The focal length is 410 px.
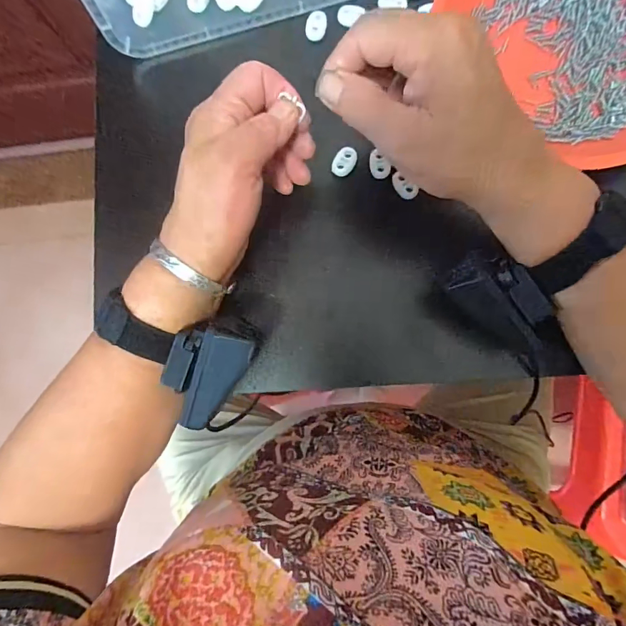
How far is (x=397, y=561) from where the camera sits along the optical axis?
202 millimetres

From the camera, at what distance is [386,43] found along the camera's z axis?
0.659ft

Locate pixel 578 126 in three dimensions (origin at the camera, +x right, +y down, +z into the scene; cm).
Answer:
(19.0, -13.3, 29.2)

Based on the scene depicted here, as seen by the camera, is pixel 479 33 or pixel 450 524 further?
pixel 450 524

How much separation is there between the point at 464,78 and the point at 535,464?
450mm

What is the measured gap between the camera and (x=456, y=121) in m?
0.196

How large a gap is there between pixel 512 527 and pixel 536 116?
0.275 meters

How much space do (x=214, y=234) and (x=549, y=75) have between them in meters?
0.277

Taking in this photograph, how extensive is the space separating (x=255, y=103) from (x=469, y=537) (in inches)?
10.03

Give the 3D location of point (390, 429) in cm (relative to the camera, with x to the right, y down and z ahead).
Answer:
(7.1, 10.6, 37.1)

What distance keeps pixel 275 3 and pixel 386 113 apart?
19.1 cm

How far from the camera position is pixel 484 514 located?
8.64 inches

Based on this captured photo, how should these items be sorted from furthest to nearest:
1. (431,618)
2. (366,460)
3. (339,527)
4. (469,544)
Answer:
(366,460) > (339,527) > (469,544) > (431,618)

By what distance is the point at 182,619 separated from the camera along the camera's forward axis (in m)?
0.191

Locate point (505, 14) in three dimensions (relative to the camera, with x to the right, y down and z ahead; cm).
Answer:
(14.5, -22.5, 30.8)

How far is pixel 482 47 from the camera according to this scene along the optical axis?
191 millimetres

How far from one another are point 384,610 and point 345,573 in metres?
0.024

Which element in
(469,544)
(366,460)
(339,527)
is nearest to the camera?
(469,544)

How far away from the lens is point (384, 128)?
21.0 cm

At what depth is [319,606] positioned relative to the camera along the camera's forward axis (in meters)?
0.184

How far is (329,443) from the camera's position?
1.143 ft

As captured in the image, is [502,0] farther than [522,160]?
Yes

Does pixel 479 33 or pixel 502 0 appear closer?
pixel 479 33
